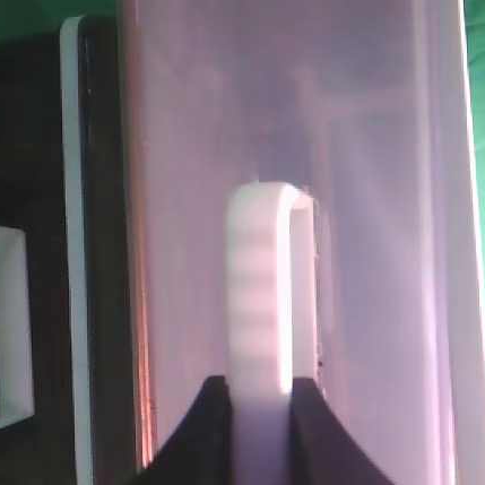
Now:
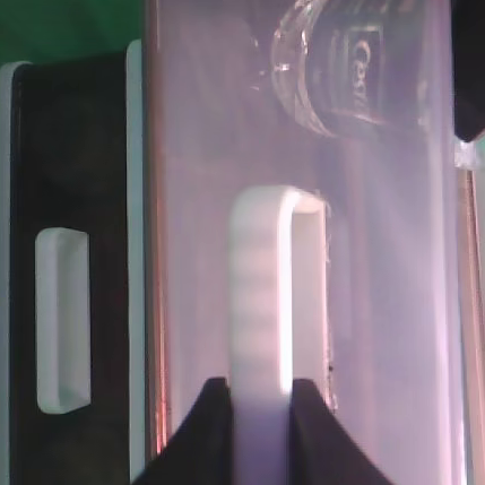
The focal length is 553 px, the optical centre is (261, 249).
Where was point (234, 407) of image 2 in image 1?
on the gripper
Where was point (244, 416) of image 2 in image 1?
moved
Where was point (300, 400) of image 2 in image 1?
on the gripper
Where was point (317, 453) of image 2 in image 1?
on the gripper
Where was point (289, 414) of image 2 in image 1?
on the gripper
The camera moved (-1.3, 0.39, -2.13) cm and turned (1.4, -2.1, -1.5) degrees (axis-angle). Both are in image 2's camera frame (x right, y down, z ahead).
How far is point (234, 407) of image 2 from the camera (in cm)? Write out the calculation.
Match in image 1: it moves with the camera, so can't triangulate
Depth ≈ 10.0 cm
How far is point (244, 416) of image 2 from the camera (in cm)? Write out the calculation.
Match in image 1: it moved, so can't triangulate
Depth ≈ 9.9 cm
